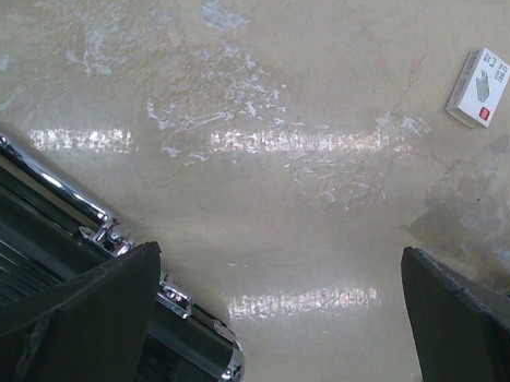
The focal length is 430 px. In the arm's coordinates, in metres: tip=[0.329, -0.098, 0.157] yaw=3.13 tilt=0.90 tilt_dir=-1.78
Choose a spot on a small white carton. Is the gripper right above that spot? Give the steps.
Small white carton: at (482, 85)
Spot straight below the gripper: (238, 227)
Offset right in the image ≈ 0.179 m
Offset up in the image ≈ 0.104 m
Image right, in the arm's axes = (cos(yaw), sin(yaw)) = (cos(3.13), sin(3.13)) = (-1.000, 0.012)
Image up, in the arm's axes = (-sin(yaw), cos(yaw)) = (-0.012, -1.000)
Move = offset right · image right + offset up · image up = 0.179 · (-1.000, 0.012) + 0.104 · (-0.012, -1.000) = (-0.180, -0.102) m
Target = tip + move = (0.329, -0.098) + (-0.180, -0.102) = (0.149, -0.200) m
Length of the move = √((-0.180)² + (-0.102)²) = 0.207 m
Lined up (within 0.02 m)? 0.207 ≥ 0.02, so no
